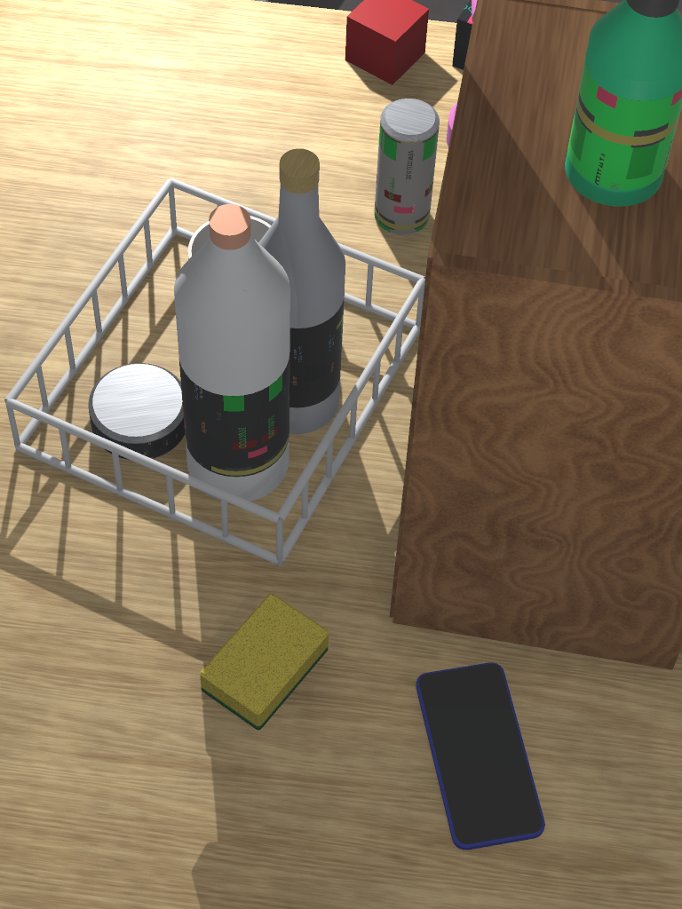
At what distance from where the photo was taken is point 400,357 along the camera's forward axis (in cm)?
158.7

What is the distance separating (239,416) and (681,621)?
1.247 ft

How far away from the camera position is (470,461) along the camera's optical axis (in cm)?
124.3

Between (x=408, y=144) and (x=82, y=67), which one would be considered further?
(x=82, y=67)

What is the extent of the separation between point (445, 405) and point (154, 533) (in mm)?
389

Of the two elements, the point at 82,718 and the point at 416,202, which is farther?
the point at 416,202

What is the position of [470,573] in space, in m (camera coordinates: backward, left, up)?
(-1.368, -0.099, -0.092)

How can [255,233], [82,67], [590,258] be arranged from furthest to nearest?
[82,67]
[255,233]
[590,258]

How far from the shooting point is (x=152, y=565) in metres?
1.48

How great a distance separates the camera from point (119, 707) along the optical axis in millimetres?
1404

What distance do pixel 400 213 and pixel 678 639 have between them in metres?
0.50

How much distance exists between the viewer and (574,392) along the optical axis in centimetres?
115.8

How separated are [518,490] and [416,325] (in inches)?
15.12

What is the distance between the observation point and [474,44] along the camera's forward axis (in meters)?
1.19

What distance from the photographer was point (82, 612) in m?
1.45

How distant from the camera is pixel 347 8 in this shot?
298.3 centimetres

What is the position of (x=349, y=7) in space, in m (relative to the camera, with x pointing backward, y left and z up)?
(-2.984, -0.014, 0.750)
